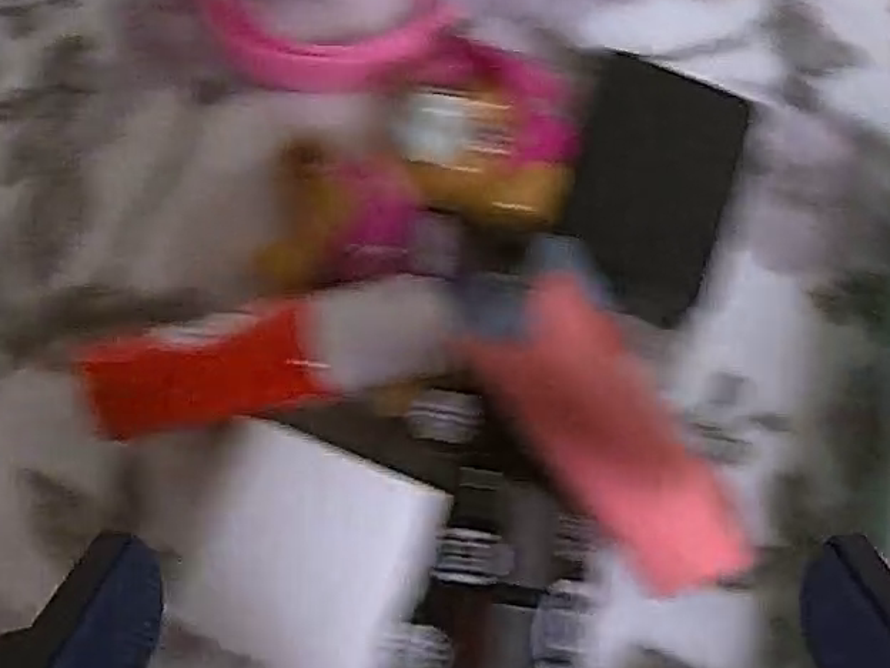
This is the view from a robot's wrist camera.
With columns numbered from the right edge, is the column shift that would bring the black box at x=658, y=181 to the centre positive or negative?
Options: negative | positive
positive
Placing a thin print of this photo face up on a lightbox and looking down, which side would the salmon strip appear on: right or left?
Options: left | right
right
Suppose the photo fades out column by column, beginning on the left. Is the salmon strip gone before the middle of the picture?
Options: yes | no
no
